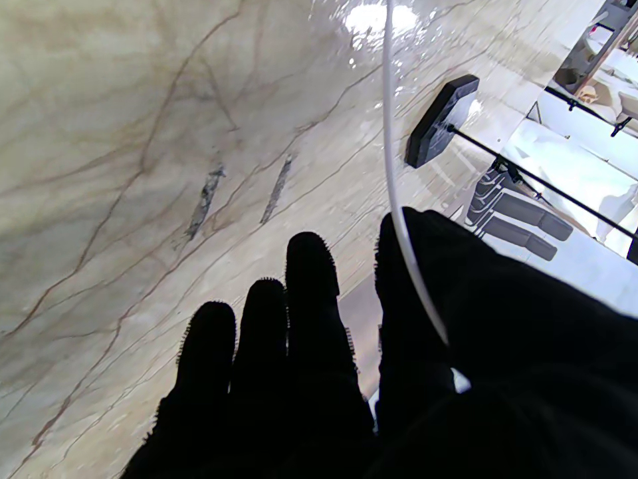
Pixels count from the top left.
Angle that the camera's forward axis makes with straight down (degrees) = 70°
